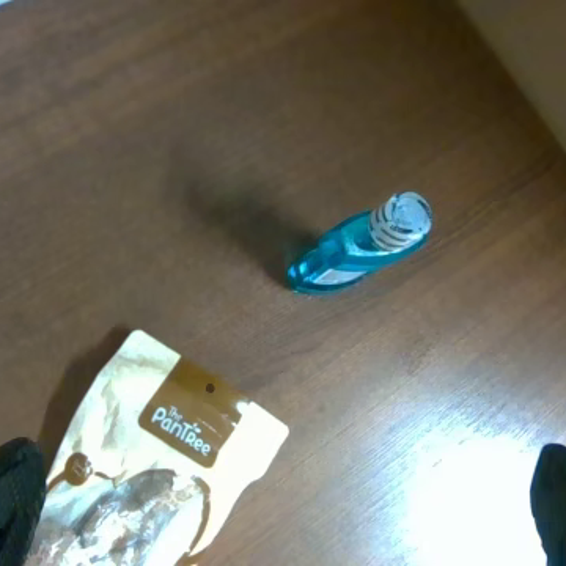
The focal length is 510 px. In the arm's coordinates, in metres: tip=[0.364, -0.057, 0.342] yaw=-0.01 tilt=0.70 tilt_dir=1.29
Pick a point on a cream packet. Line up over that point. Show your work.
Cream packet: at (170, 442)
Where the gripper would land: (198, 419)
Offset right in the picture ~ -0.020 m
Offset up in the picture ~ -0.017 m
Picture right, in the arm's axes = (cos(yaw), sin(yaw)) = (cos(-0.01), sin(-0.01)) = (1.000, -0.010)
Picture up, in the arm's axes = (-sin(yaw), cos(yaw)) = (0.010, 1.000)
Move = offset right * picture right + offset up * picture up = -0.020 * (1.000, -0.010) + (-0.017) * (0.010, 1.000) = (-0.020, -0.017) m
Goal = tip + move = (0.364, -0.057) + (-0.020, -0.017) = (0.344, -0.074) m
Distance to move = sqrt((-0.020)**2 + (-0.017)**2) = 0.026 m
Lined up before the move (within 0.02 m)? 0.026 >= 0.02, so no
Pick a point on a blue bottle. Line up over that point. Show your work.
Blue bottle: at (379, 235)
Where the gripper would land: (198, 419)
Offset right in the picture ~ 0.104 m
Offset up in the picture ~ 0.118 m
Picture right, in the arm's axes = (cos(yaw), sin(yaw)) = (cos(-0.01), sin(-0.01)) = (1.000, -0.010)
Picture up, in the arm's axes = (-sin(yaw), cos(yaw)) = (0.010, 1.000)
Move = offset right * picture right + offset up * picture up = 0.104 * (1.000, -0.010) + 0.118 * (0.010, 1.000) = (0.105, 0.117) m
Goal = tip + move = (0.364, -0.057) + (0.105, 0.117) = (0.469, 0.060) m
Distance to move = sqrt(0.105**2 + 0.117**2) = 0.157 m
Lined up before the move (within 0.02 m)? 0.157 >= 0.02, so no
